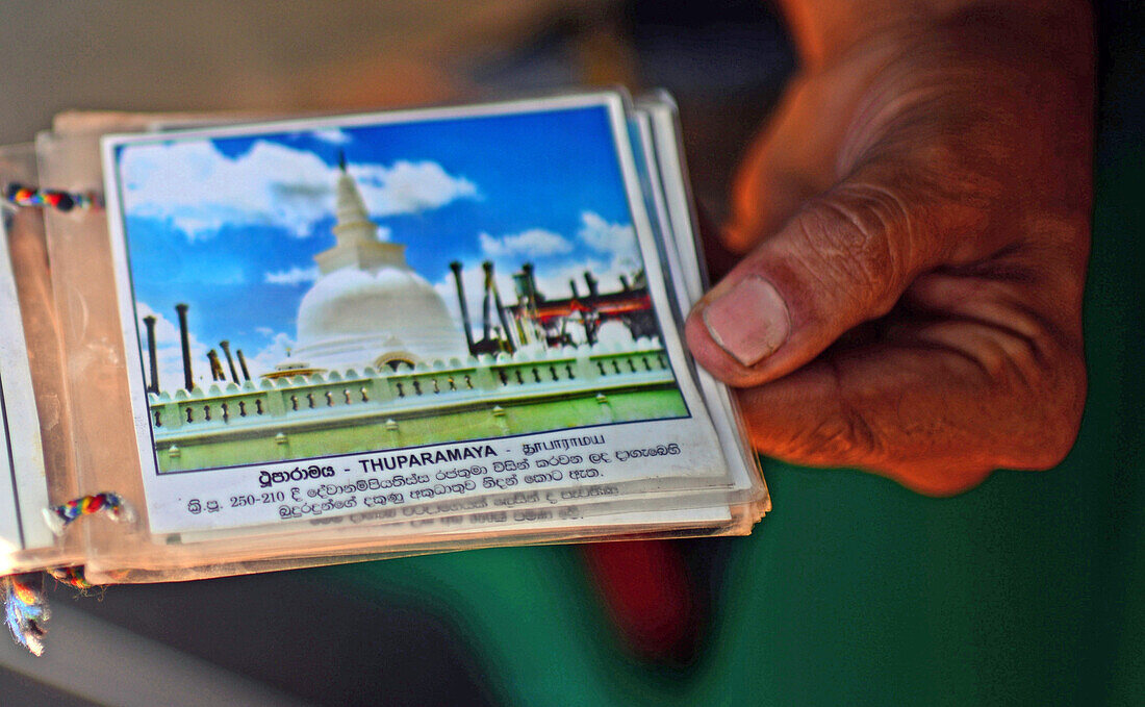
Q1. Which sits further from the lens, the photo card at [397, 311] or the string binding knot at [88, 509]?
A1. The photo card

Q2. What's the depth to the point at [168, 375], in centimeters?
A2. 16.0 centimeters

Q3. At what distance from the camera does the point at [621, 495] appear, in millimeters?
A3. 152 millimeters

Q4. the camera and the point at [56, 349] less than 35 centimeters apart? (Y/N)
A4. Y

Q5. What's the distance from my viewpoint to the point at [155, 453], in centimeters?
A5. 15.2 centimeters

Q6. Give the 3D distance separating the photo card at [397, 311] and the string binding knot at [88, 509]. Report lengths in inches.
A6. 2.4 inches

